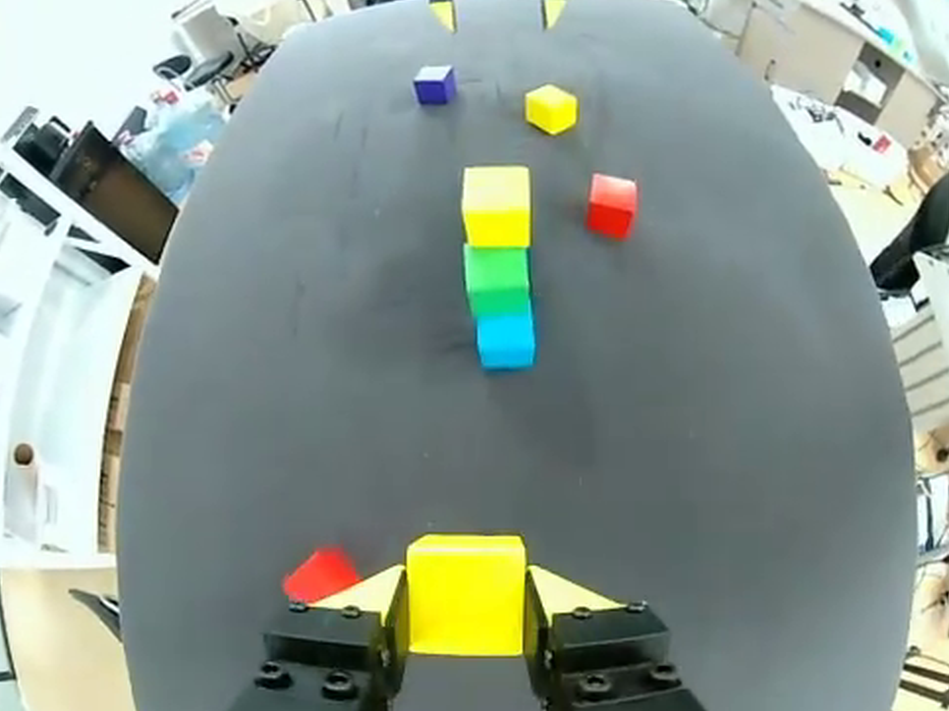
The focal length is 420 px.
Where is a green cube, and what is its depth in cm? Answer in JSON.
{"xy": [496, 273], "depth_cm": 19.2}
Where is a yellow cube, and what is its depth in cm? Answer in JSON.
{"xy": [496, 191], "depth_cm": 17.5}
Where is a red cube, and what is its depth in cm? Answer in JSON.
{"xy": [614, 195], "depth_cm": 23.3}
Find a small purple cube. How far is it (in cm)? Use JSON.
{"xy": [435, 81], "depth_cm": 28.8}
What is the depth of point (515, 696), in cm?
20.0
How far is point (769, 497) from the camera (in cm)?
20.4
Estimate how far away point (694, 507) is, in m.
0.212
